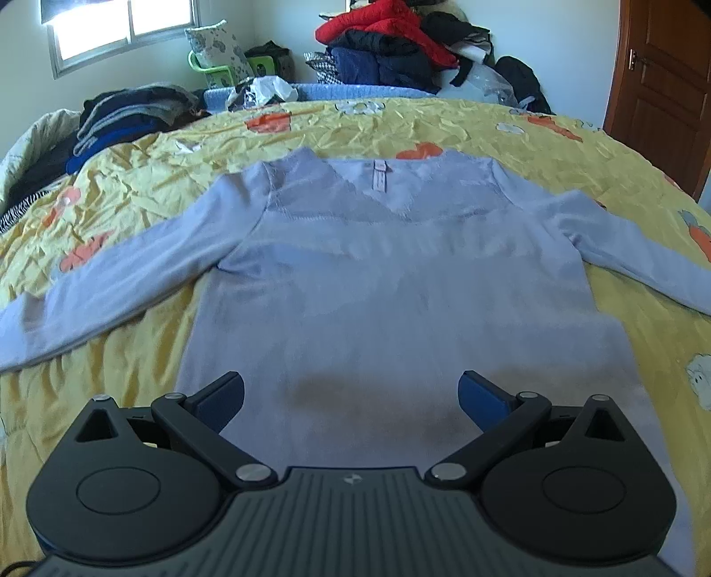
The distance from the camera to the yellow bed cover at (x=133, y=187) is 0.365 metres.
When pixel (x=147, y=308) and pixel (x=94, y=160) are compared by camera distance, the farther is pixel (x=94, y=160).
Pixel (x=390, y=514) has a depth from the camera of 0.048 metres.
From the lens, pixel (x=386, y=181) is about 0.333 metres away.
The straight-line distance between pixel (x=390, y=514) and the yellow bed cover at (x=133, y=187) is 0.476 metres.
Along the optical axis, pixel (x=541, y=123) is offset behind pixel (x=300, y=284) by 0.337 metres.
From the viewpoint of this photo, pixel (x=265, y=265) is 0.243 metres away.
